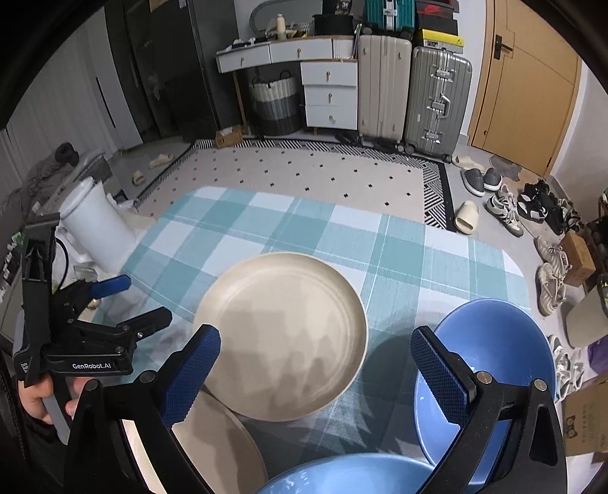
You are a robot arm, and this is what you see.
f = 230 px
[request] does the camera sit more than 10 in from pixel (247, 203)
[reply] yes
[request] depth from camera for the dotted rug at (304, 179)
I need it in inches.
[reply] The estimated depth of the dotted rug at (304, 179) from the camera is 52.0 in.
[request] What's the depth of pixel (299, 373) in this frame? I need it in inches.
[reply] Seen from the camera, pixel (299, 373) lies at a depth of 9.8 in.
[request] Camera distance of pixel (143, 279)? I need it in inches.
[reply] The distance between the lens and pixel (143, 279) is 13.1 in.
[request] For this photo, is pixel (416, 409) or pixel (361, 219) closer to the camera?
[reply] Depth-wise, of pixel (416, 409) and pixel (361, 219), the nearer is pixel (416, 409).
